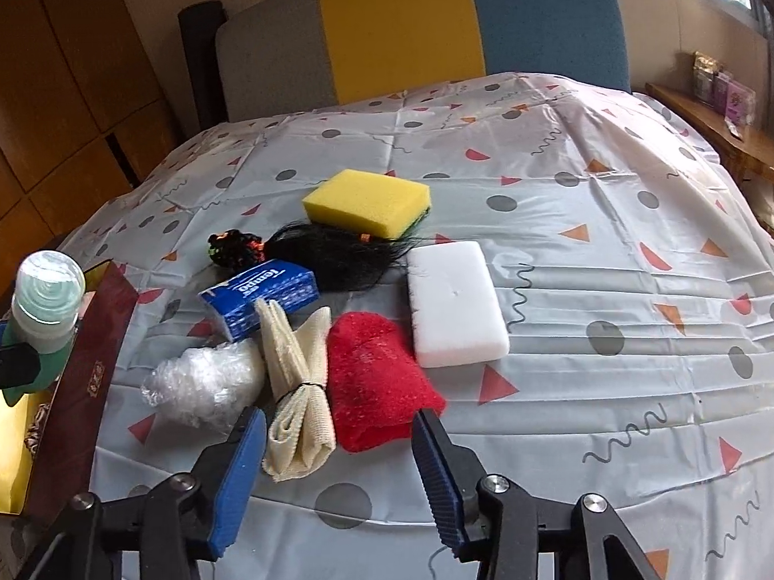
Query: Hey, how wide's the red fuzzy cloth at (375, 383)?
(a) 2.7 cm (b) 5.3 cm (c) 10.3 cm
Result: b
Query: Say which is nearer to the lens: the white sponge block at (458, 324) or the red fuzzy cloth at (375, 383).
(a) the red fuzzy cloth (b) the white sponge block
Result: a
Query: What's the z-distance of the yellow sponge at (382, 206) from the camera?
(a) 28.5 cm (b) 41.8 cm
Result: a
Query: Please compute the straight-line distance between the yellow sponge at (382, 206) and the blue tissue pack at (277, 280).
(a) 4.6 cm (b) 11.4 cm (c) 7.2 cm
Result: b
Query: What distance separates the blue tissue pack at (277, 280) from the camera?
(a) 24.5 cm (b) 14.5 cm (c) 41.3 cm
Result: a
